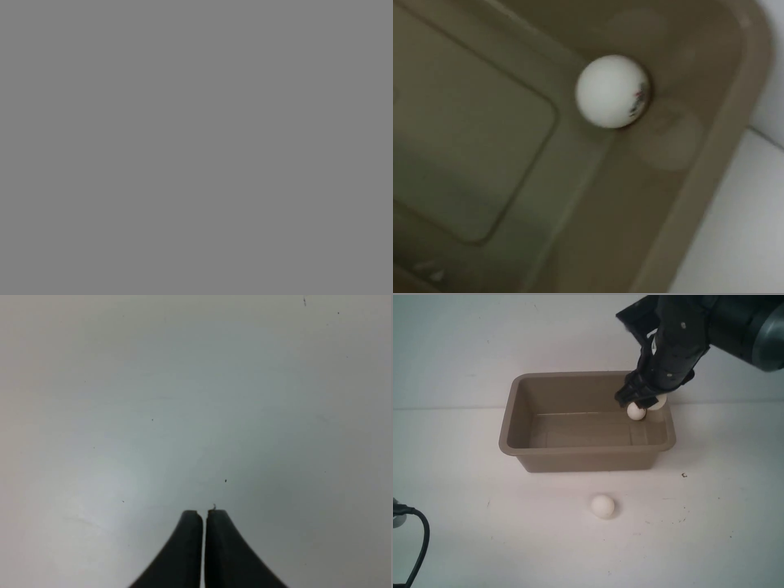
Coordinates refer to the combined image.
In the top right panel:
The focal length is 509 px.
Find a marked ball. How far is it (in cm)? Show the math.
Position in the image: (612, 91)
Endpoints: (585, 119), (639, 65)
Span in the image = √((639 - 585)² + (119 - 65)²) = 76 px
Real span ≈ 4.0 cm
Depth = focal length · real span / span in the image = 509 · 4.0 / 76 = 26.8 cm
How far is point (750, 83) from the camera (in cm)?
22.5
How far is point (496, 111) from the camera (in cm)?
29.1
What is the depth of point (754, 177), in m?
0.320
